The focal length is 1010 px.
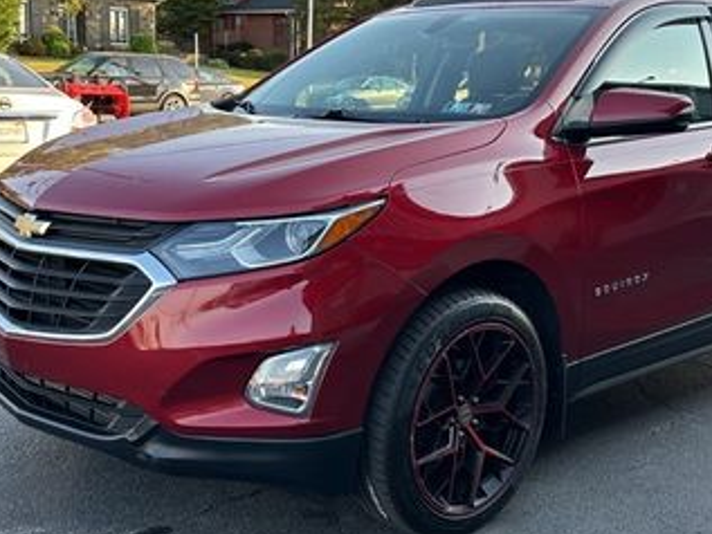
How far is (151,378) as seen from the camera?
9.29 feet

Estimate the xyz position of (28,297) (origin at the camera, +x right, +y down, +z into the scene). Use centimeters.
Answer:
(-102, 9, 315)

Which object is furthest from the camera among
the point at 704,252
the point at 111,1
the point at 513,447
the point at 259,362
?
the point at 111,1

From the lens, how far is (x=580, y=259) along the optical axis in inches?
140

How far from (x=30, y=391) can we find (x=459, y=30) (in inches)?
87.4

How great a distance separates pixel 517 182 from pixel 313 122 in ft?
2.74

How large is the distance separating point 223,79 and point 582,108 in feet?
69.3

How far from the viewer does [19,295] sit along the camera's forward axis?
3.20 m

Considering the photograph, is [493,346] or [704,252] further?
[704,252]

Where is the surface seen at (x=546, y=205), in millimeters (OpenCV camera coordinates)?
(644, -208, 3411)

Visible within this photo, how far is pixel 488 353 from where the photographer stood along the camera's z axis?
10.9ft

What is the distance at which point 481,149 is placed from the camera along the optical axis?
3.27 metres

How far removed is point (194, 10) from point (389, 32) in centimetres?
6743

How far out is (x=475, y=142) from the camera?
10.8 feet

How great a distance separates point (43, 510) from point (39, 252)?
0.98 m

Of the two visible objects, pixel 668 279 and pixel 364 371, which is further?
pixel 668 279

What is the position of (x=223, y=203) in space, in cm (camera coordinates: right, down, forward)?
(-37, -18, 286)

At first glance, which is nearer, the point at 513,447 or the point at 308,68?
the point at 513,447

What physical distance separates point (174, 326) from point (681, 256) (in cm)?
218

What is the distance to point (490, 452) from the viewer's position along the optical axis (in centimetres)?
338

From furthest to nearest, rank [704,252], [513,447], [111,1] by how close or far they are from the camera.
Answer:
1. [111,1]
2. [704,252]
3. [513,447]

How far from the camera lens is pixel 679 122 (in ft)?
12.7

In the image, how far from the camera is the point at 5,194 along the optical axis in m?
3.47
